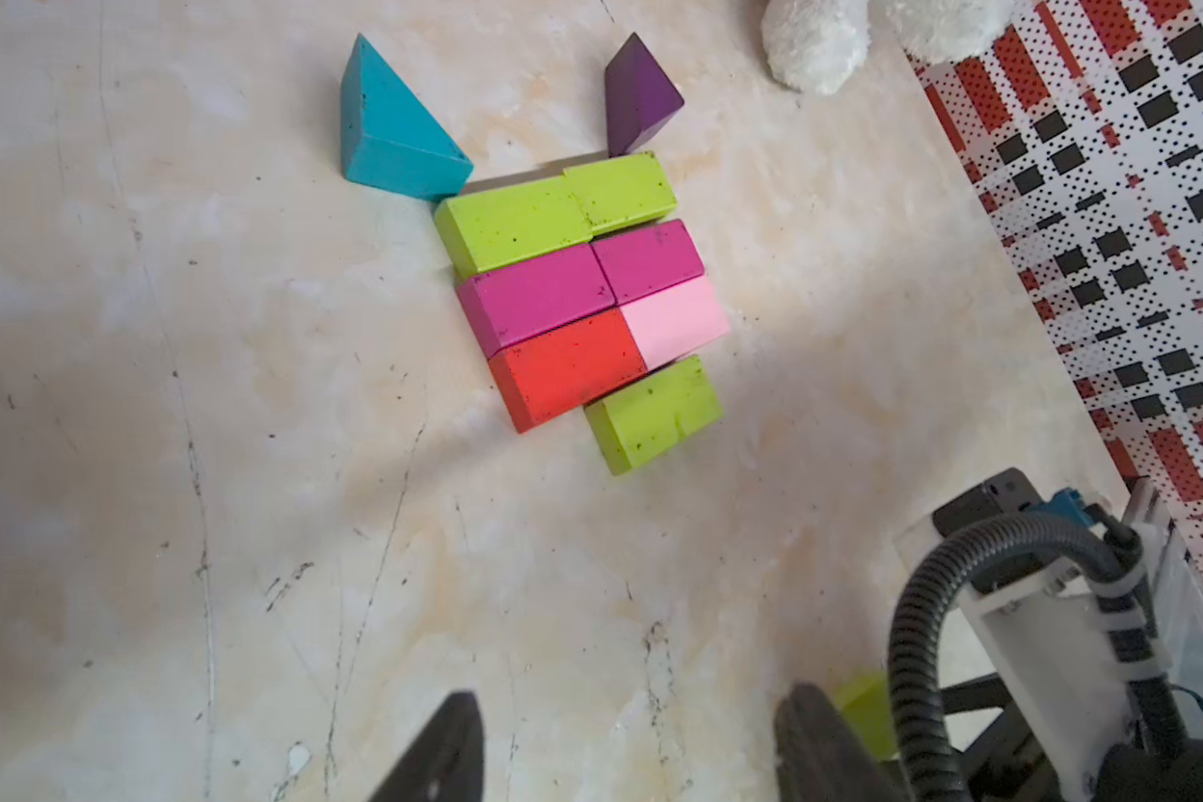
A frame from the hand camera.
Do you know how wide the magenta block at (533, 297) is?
0.028 meters.

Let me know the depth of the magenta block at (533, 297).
0.258 meters.

